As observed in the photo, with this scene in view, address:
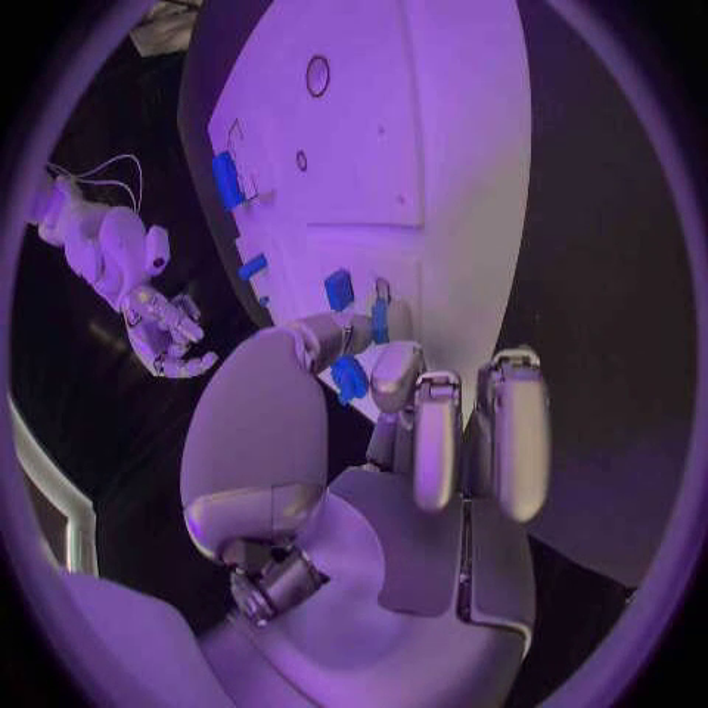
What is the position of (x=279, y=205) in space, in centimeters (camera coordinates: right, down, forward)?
(-7.3, -11.4, 16.2)

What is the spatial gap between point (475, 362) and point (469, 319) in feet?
0.083

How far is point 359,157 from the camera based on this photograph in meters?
0.088

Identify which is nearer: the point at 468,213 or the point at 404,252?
the point at 468,213

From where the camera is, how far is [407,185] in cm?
8.2

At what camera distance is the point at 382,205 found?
9.7 cm

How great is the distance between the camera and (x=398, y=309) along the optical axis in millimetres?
123

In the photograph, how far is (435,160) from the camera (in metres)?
0.071

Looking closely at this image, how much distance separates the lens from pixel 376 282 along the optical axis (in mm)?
129

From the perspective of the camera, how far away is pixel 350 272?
14.4 cm

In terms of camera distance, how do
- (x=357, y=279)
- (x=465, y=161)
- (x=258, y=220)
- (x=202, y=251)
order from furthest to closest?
(x=202, y=251) > (x=258, y=220) > (x=357, y=279) > (x=465, y=161)

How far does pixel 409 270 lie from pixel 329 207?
0.065 meters

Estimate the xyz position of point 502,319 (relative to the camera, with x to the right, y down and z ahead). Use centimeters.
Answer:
(7.8, -1.5, 9.0)

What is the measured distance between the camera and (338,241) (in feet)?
0.445

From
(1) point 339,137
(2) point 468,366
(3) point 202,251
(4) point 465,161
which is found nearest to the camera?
(4) point 465,161

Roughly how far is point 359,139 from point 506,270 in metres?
0.092

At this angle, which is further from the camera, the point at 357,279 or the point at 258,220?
the point at 258,220

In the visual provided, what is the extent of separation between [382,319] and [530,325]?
8.8 centimetres

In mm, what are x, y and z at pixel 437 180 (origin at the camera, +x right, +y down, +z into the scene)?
(38, -66, 77)

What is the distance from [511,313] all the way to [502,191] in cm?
4.9

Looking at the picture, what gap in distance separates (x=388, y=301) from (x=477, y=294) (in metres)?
0.056

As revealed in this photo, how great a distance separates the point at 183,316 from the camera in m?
0.197

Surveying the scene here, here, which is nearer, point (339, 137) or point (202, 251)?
point (339, 137)
